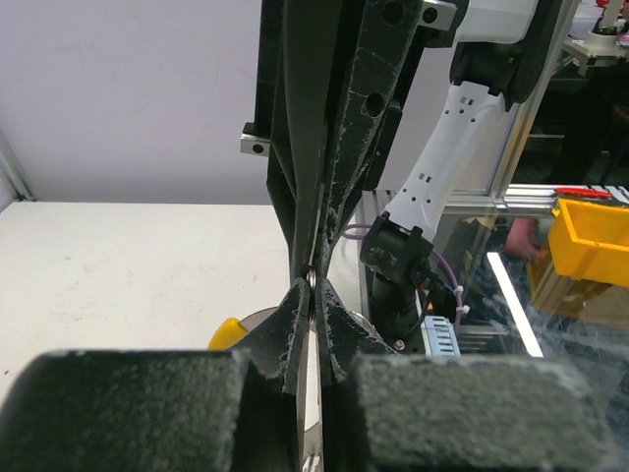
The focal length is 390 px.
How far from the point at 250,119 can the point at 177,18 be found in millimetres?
195

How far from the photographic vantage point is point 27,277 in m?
0.62

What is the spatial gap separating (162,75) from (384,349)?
0.73m

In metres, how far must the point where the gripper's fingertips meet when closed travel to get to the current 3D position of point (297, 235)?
0.02

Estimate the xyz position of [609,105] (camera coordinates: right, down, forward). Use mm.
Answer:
(1404, -638, 1813)

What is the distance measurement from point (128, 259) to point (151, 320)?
15.0 centimetres

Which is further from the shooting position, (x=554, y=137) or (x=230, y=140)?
(x=554, y=137)

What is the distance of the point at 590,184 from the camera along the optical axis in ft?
6.27

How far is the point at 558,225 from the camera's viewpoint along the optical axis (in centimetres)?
64.2

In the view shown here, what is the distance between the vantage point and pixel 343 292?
1.950 ft

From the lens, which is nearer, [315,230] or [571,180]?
[315,230]

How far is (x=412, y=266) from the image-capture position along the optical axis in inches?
19.16

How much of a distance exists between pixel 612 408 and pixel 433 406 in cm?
57.6

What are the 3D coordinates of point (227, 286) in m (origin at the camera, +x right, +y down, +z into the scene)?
(-0.137, 0.073, 0.604)

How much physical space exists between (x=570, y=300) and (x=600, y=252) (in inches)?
3.26

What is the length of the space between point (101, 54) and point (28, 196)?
1.268 ft

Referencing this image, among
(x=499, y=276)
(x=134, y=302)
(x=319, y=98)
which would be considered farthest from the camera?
(x=499, y=276)

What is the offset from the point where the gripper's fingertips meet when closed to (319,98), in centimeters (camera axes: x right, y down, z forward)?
(0.2, -7.3, 0.1)

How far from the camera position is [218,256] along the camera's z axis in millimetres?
657

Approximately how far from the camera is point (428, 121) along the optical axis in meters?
0.72

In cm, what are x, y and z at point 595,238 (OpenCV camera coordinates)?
(47.8, -0.2, 65.0)

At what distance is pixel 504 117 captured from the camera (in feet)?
2.30

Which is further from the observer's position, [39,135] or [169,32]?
[39,135]

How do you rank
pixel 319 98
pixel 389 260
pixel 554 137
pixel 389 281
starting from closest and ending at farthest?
1. pixel 319 98
2. pixel 389 260
3. pixel 389 281
4. pixel 554 137

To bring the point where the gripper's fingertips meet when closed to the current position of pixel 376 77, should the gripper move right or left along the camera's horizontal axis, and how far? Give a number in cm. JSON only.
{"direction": "right", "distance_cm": 2.4}

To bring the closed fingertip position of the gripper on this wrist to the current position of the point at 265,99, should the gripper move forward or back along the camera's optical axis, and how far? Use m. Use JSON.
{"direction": "forward", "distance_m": 0.046}

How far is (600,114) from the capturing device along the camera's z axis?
1877mm
